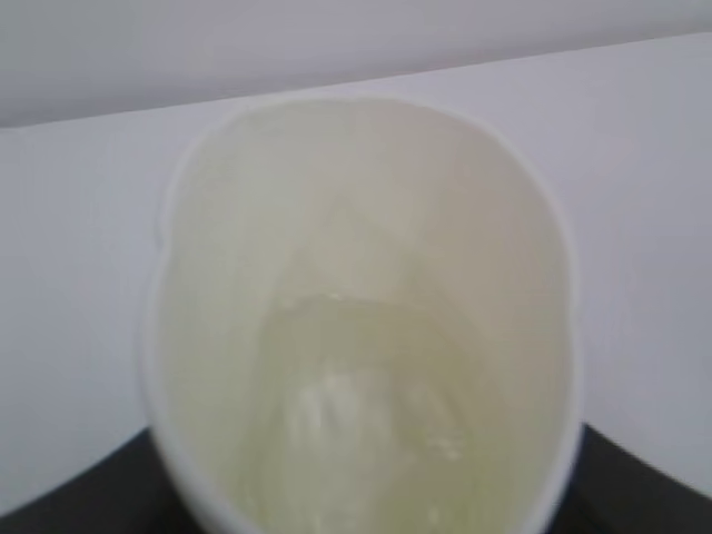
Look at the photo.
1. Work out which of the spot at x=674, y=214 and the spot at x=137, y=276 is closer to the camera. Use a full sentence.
Comparing how far the spot at x=674, y=214 and the spot at x=137, y=276 are from the camera, the nearer is the spot at x=137, y=276.
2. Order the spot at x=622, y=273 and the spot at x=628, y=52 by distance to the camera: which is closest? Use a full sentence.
In the comparison between the spot at x=622, y=273 and the spot at x=628, y=52, the closer to the camera is the spot at x=622, y=273.
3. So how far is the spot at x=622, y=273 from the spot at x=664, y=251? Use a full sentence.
The spot at x=622, y=273 and the spot at x=664, y=251 are 26 mm apart.
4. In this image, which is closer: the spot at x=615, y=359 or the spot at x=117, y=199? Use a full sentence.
Between the spot at x=615, y=359 and the spot at x=117, y=199, the one more in the foreground is the spot at x=615, y=359.
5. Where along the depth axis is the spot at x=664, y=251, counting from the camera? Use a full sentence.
Seen from the camera, the spot at x=664, y=251 lies at a depth of 233 mm.
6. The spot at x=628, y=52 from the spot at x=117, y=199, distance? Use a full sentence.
Measured point to point, the spot at x=628, y=52 and the spot at x=117, y=199 are 362 mm apart.
